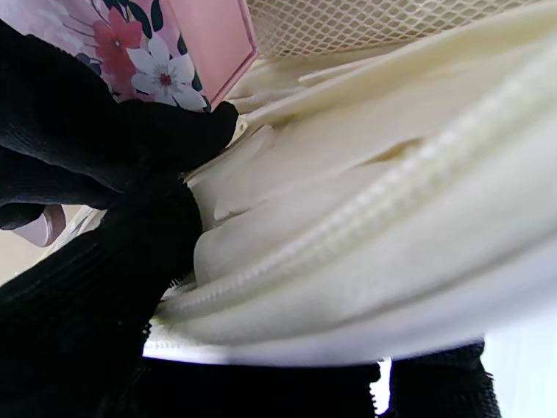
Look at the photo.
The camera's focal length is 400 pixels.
- I'm checking: the point at (90, 325) further than 30 mm from the camera?
A. Yes
B. No
- A
- distance camera the point at (413, 316)
A. 168 mm
B. 80 mm
- B
- how far is it the point at (4, 103) to the point at (413, 316)
A. 92 mm
B. 133 mm
- A
